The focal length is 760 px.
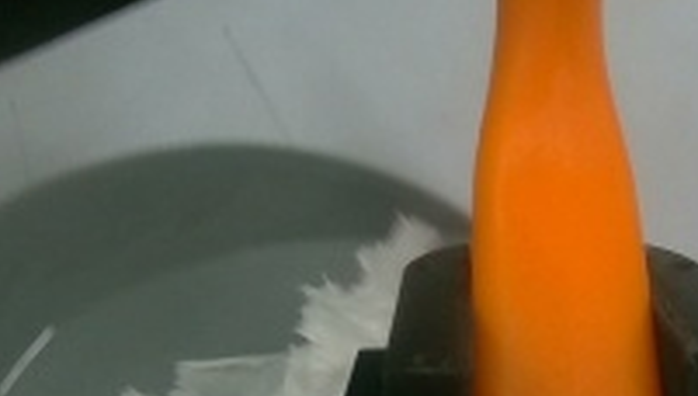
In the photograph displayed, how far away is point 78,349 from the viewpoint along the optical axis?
0.244m

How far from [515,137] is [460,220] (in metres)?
0.125

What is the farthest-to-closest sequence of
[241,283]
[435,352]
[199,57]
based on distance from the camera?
[199,57]
[241,283]
[435,352]

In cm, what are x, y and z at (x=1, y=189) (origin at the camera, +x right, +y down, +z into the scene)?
(-12.8, -0.2, 31.1)

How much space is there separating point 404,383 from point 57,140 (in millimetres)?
275

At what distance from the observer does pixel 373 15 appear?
0.312m

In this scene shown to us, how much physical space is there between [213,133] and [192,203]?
3.9 cm

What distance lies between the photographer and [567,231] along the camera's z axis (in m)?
0.091

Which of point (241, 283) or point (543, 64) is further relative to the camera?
point (241, 283)

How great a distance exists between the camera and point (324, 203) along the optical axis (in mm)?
252

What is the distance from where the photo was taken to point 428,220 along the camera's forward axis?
23.3cm

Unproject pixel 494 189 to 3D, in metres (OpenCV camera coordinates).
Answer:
(0.020, -0.001, 0.100)

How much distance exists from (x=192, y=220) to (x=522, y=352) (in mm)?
193

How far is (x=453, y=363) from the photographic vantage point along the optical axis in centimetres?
7.6

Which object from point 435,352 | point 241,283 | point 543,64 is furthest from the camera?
point 241,283

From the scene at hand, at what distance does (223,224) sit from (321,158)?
39 mm

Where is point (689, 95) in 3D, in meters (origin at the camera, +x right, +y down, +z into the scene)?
(0.109, -0.033, 0.231)

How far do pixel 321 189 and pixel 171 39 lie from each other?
0.126 m

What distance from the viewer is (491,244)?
0.308 feet

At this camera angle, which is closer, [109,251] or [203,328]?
[203,328]

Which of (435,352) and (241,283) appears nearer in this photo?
(435,352)

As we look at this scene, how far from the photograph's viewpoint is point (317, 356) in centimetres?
21.4

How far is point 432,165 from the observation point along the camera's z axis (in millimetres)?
249
